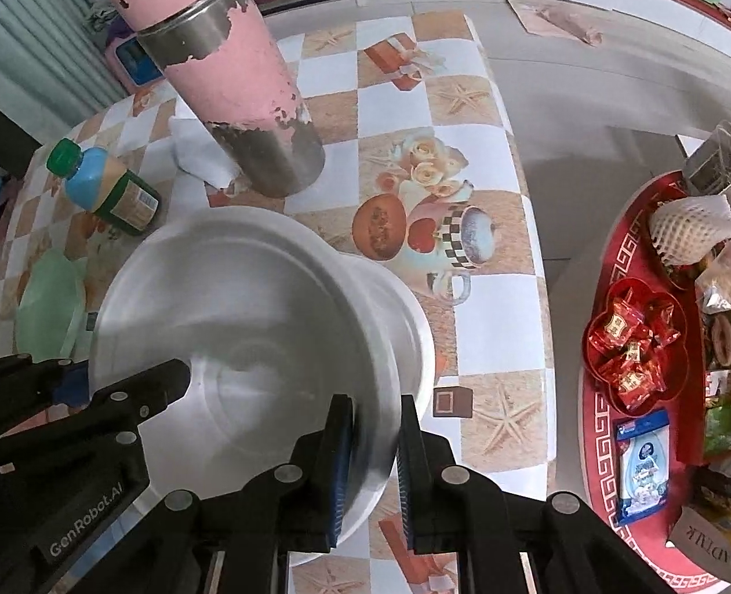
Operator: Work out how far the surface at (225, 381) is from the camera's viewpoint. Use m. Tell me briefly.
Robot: The distance from the camera to the surface at (225, 381) is 0.148 m.
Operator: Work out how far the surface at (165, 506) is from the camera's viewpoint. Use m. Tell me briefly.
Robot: The distance from the camera to the surface at (165, 506) is 0.061 m.
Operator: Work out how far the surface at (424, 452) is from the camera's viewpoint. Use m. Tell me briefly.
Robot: The distance from the camera to the surface at (424, 452) is 0.085 m.
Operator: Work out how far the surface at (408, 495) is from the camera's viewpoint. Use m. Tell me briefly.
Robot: The distance from the camera to the surface at (408, 495) is 0.072 m.
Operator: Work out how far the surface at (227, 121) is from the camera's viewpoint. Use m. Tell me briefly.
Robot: The distance from the camera to the surface at (227, 121) is 0.183 m.
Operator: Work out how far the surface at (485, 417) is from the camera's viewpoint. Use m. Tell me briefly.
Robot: The distance from the camera to the surface at (485, 417) is 0.206 m.
